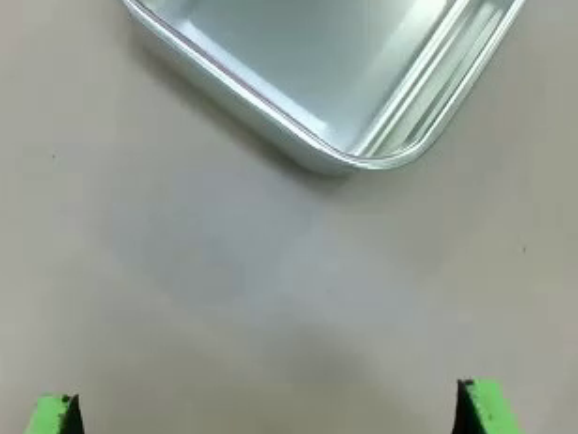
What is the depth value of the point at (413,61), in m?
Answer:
Close to 0.279 m.
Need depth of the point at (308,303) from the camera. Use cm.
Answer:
Close to 25.9 cm.
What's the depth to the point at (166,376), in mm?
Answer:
Around 244 mm.
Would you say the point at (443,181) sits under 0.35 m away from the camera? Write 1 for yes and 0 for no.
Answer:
1
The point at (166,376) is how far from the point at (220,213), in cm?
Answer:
Roughly 6.5 cm in a straight line.
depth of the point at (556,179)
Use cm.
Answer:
Approximately 28.9 cm.
